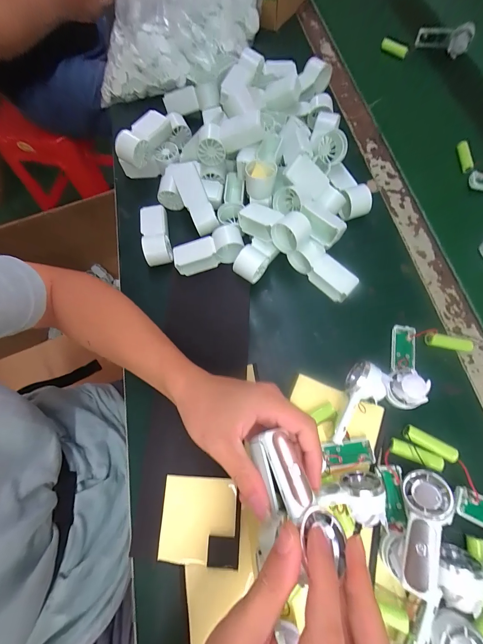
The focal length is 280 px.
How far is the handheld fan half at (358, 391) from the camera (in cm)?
29.7
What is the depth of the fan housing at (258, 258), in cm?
36.7
